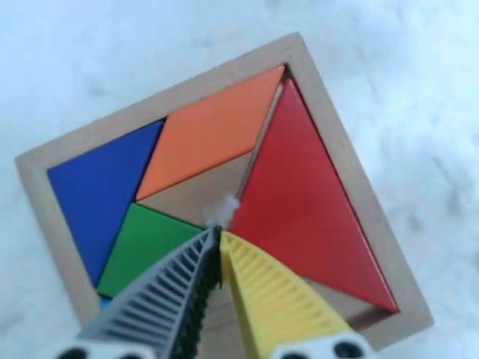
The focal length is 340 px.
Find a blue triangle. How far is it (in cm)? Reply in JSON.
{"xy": [95, 185], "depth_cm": 12.8}
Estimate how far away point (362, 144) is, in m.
0.136
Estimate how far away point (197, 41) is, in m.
0.140
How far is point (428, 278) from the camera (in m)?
0.132
